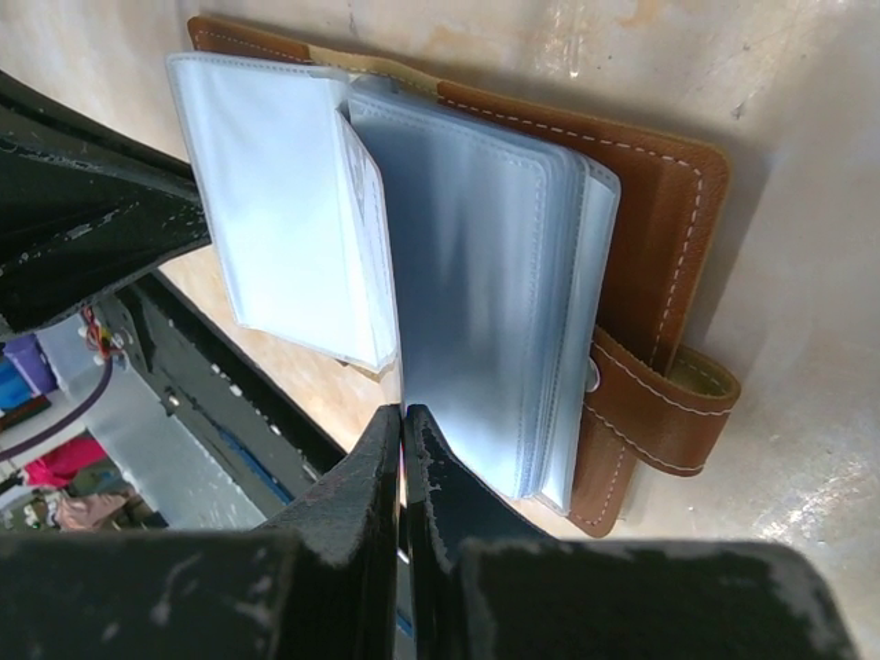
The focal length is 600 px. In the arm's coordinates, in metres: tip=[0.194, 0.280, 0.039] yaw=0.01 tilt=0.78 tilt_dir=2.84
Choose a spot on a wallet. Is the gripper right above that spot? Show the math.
Wallet: at (662, 398)
Where the gripper would land: (476, 362)
Gap right in the picture ≈ 0.053 m
Gap up in the picture ≈ 0.030 m (measured in the arm's xy plane; from this camera angle, the point appears below the landing spot)
Picture right, in the arm's axes = (cos(yaw), sin(yaw)) = (cos(0.01), sin(0.01)) = (1.000, 0.010)
Picture up, in the arm's axes = (-sin(yaw), cos(yaw)) = (-0.010, 1.000)
Move = gap right × picture right + gap up × picture up = 0.053 × (1.000, 0.010) + 0.030 × (-0.010, 1.000) = (0.053, 0.031) m
Target = tip + move = (0.194, 0.280) + (0.053, 0.031) = (0.247, 0.311) m
Distance to move = √(0.053² + 0.031²) = 0.061 m
Lined up (within 0.02 m)? 0.061 ≥ 0.02, so no
